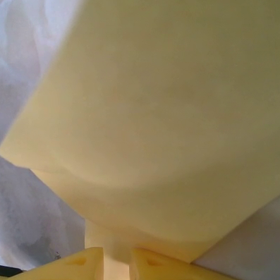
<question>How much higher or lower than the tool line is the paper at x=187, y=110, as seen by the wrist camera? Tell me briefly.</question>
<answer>Estimate: 5.4 centimetres up.</answer>
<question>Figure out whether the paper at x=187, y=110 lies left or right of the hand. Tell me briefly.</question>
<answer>Right!</answer>
